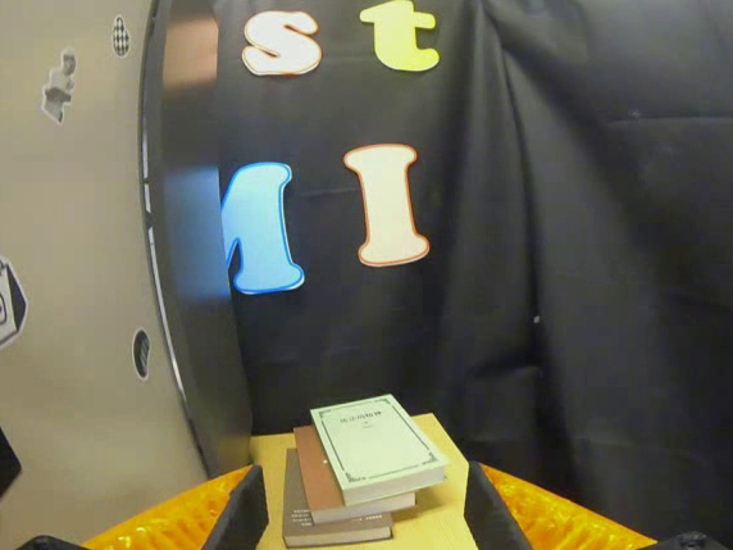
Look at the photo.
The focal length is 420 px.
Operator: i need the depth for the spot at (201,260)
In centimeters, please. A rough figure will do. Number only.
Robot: 45
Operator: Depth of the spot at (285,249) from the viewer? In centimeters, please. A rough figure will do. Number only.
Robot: 82
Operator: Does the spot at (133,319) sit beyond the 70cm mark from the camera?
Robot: No.
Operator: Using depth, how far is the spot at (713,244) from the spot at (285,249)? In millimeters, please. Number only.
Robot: 818
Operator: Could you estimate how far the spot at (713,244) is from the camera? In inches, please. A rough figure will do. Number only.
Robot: 20
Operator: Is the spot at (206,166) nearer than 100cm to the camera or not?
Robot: Yes.
